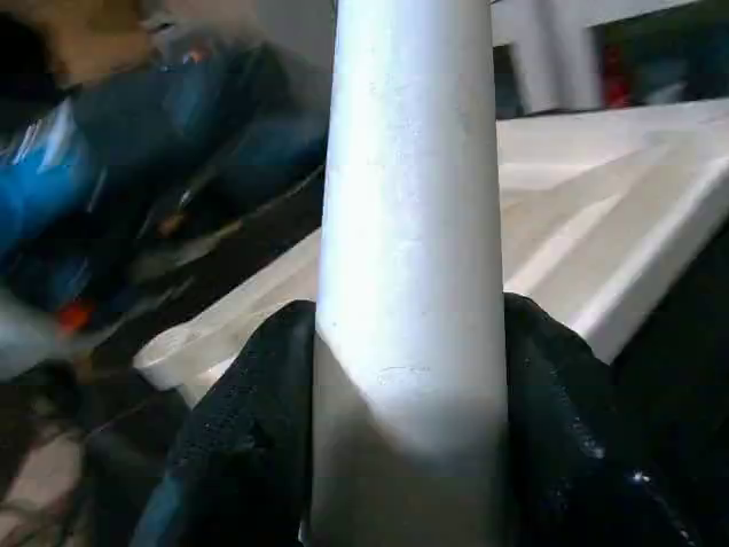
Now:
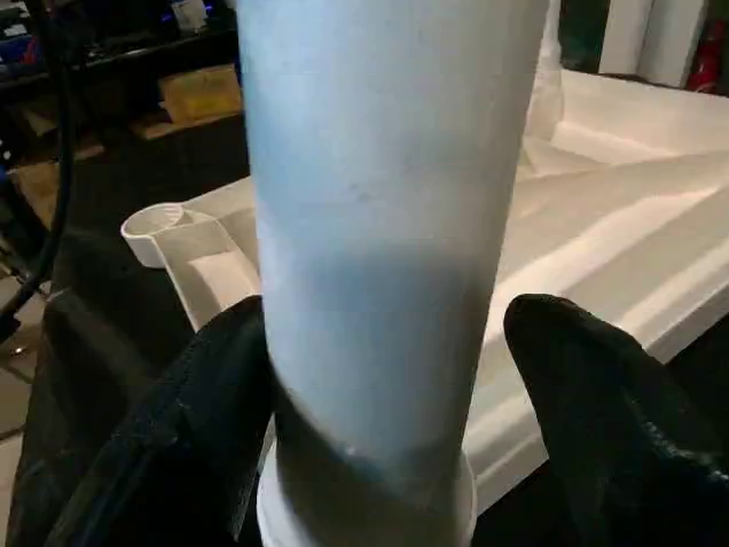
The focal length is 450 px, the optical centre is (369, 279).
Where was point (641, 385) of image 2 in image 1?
on the gripper
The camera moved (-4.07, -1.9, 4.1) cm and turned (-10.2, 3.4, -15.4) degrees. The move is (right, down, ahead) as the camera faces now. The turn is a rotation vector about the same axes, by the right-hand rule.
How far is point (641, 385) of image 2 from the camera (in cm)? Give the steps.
Match in image 1: it moves with the camera, so can't triangulate
Estimated depth ≈ 6.3 cm
